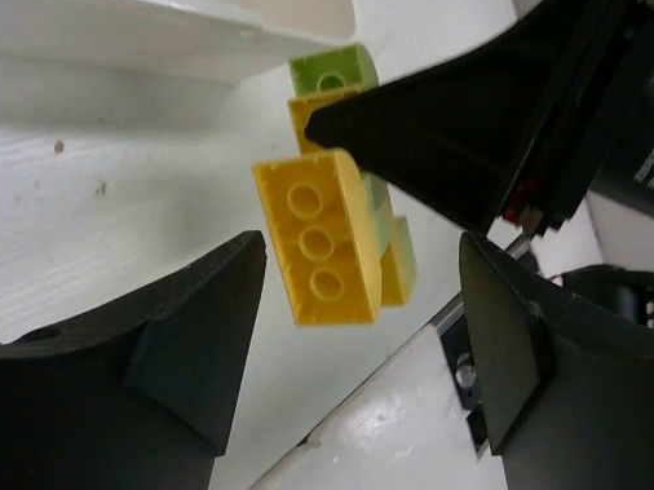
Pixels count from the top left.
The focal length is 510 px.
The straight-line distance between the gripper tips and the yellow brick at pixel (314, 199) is 2.8 centimetres.
